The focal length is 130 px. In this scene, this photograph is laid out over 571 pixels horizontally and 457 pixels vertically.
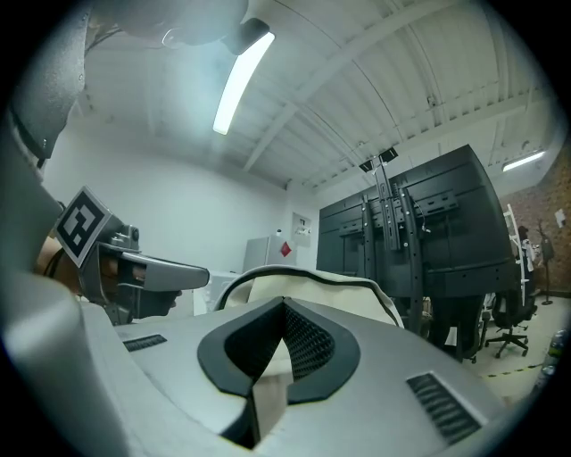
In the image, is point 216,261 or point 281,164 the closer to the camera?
point 216,261

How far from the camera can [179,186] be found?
5.347ft

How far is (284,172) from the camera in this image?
2641mm

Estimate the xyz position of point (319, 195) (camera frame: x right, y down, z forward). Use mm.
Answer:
(819, -772, 3184)

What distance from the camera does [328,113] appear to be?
141.8cm

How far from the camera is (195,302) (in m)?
0.898

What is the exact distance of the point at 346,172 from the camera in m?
2.354

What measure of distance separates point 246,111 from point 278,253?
1.951 m

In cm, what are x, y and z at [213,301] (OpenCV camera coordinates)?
(-51.2, 52.0, 81.8)

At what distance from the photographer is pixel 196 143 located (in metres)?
1.852

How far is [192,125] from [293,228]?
96.27 inches

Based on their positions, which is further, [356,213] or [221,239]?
[221,239]

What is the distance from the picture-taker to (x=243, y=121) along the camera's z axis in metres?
1.596

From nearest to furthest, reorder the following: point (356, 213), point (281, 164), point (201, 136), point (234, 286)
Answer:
1. point (234, 286)
2. point (356, 213)
3. point (201, 136)
4. point (281, 164)

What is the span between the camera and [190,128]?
1584 mm

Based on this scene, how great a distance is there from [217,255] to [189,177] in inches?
49.94

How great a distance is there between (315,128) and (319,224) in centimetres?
145.2

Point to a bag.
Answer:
(308,287)
